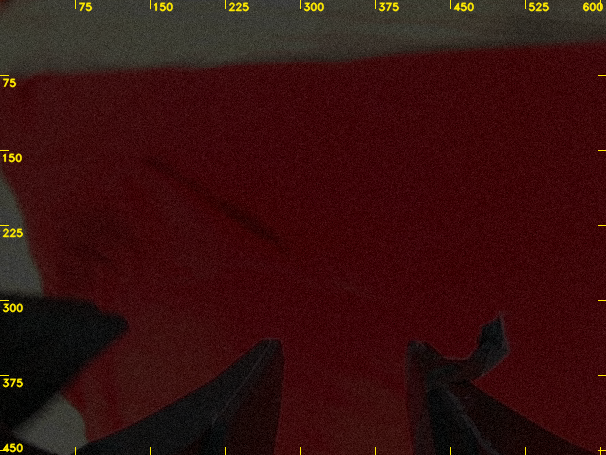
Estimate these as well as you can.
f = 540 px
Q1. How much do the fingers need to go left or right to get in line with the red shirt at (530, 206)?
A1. right 7.3 cm

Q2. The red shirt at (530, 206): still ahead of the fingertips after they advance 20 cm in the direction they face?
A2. no

